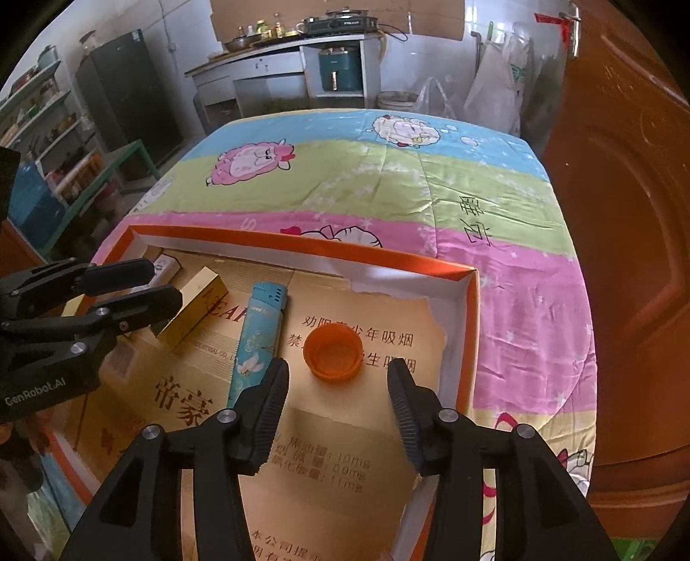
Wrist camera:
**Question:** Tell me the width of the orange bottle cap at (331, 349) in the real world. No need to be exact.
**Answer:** 3 centimetres.

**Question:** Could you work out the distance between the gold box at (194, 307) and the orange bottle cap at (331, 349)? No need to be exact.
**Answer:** 9 centimetres.

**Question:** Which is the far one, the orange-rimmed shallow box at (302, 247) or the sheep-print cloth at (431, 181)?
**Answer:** The sheep-print cloth.

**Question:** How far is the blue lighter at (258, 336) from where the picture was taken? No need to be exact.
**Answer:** 14 centimetres.

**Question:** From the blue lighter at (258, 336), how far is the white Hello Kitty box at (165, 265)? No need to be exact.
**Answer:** 12 centimetres.

